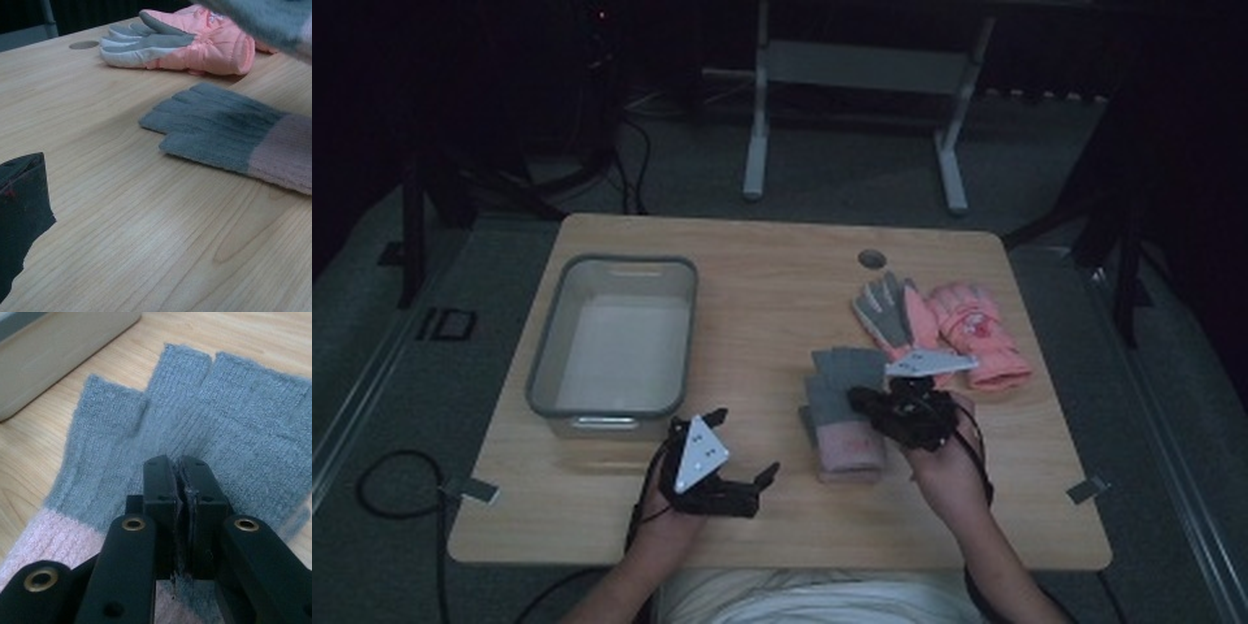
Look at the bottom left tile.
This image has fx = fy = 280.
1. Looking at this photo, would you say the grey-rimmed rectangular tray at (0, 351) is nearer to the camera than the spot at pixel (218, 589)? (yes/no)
no
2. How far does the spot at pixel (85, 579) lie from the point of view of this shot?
Somewhere near 6.1 cm.
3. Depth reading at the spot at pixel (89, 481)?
Maybe 15.9 cm.
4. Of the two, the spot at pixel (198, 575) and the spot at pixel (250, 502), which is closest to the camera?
I'd say the spot at pixel (198, 575).
